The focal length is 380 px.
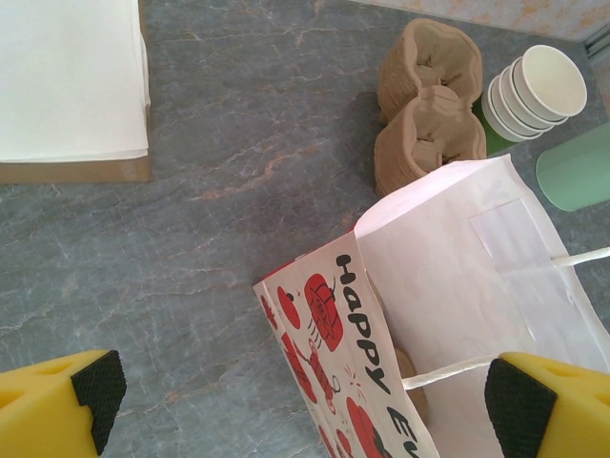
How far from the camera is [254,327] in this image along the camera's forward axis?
0.400 m

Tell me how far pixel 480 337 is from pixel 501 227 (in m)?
0.102

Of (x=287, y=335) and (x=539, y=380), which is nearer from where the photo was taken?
(x=539, y=380)

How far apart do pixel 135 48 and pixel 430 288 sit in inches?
14.34

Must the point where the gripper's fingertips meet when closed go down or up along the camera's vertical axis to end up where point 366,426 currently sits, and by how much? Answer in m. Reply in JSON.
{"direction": "down", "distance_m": 0.083}

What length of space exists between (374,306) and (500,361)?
78 mm

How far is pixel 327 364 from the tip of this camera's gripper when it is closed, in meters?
0.174

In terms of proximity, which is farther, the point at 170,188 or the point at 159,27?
the point at 159,27

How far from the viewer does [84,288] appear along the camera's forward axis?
0.360 metres

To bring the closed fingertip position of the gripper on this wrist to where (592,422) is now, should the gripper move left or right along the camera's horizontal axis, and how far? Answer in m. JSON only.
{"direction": "right", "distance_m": 0.047}

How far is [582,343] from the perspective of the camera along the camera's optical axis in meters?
0.218

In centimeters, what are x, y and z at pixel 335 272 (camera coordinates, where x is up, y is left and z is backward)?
(-2.2, -1.8, -19.6)

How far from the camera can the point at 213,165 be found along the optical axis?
1.411 feet

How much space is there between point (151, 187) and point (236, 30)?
0.244m

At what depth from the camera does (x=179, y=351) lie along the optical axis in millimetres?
372

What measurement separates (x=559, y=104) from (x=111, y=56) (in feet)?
1.532

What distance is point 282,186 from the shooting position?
45.0cm

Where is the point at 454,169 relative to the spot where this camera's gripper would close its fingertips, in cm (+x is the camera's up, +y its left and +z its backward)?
(6.7, -8.2, -10.8)

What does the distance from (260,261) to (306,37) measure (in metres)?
0.323

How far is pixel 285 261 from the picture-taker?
1.401ft

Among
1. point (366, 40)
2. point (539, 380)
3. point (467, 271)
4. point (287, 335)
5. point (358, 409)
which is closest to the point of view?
point (539, 380)

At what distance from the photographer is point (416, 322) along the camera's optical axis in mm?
352

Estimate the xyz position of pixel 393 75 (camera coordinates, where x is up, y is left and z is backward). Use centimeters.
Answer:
(18.3, -11.0, -44.3)

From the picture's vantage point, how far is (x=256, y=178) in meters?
0.443

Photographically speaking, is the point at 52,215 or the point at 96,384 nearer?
the point at 96,384

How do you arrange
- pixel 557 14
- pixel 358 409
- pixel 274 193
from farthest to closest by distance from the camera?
pixel 557 14
pixel 274 193
pixel 358 409

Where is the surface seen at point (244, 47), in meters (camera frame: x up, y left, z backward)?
(0.236, 0.072, -0.483)
